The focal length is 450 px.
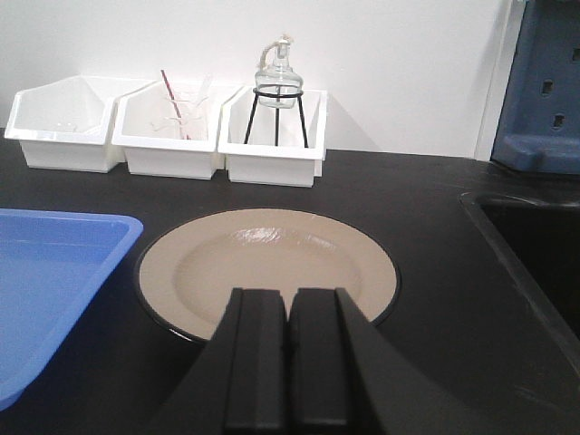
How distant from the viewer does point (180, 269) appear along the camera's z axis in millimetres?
401

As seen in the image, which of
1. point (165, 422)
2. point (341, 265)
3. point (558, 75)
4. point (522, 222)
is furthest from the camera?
point (558, 75)

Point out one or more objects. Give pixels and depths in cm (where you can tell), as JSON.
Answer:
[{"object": "black worktop", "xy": [426, 208], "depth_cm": 63.0}, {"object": "whole plate", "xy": [267, 263], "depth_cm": 43.4}, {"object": "tray", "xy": [45, 263], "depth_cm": 46.6}, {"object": "small glass flask", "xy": [278, 66]}, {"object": "blue slotted panel", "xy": [544, 82], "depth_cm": 76.4}, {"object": "sunken sink", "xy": [535, 263]}]

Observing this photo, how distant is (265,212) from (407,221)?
209 mm

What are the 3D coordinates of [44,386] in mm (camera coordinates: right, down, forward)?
(-173, 130, 323)

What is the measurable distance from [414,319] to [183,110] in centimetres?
57.2

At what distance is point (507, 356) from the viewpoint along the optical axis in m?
0.368

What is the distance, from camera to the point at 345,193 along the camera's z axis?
26.36 inches

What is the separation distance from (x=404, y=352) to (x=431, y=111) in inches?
22.24

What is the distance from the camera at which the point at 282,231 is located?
18.60 inches

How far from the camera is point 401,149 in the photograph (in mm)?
859

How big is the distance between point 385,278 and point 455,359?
0.269 feet

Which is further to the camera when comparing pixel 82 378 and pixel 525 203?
pixel 525 203

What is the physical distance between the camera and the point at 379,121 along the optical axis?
2.765 ft

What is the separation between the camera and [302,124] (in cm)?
71.4

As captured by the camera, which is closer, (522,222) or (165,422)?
(165,422)

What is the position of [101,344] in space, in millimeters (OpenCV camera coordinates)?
(-150, 113, 364)

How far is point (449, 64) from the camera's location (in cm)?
79.2
